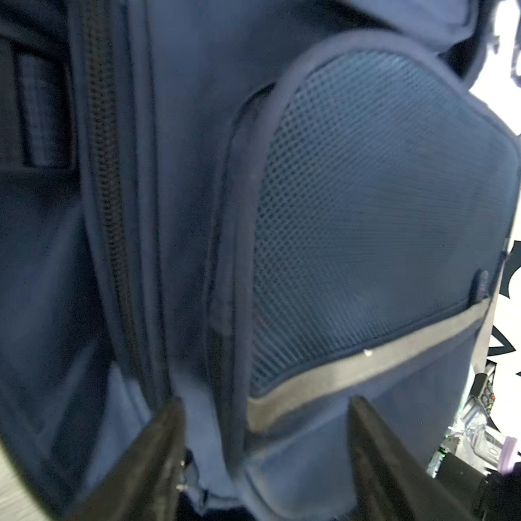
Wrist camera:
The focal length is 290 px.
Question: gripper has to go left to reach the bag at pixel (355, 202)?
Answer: nope

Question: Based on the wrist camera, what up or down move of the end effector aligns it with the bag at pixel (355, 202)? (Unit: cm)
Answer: 5.8 up

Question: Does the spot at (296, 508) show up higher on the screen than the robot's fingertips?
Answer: nope

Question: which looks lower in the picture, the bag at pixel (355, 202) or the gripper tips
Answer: the gripper tips

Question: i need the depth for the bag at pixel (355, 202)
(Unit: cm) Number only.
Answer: 9.6

